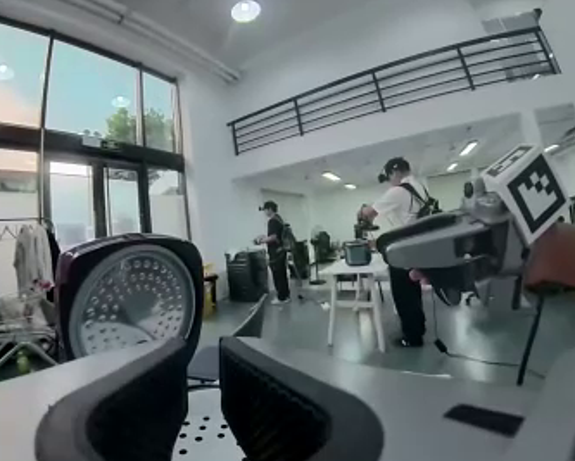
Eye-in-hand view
Prompt: Depth estimate for pixel (408, 68), please. [m] Leave out the unit.
Response: 4.14

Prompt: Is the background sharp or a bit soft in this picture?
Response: The background looks a bit soft and lacks fine detail.

Prompt: does pixel (137, 208) exceed 2.8 metres in distance from the camera
Response: yes

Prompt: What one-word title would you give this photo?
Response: Workshop

Prompt: Straight-line distance, pixel (408, 68) to pixel (137, 208) (m)? Leave out the unit.
Response: 5.18

Prompt: Camera distance of the raised lid at (126, 297) (m)? Leave out the unit.
Response: 0.34

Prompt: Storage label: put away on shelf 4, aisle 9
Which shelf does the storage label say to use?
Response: The label says to use shelf 4.

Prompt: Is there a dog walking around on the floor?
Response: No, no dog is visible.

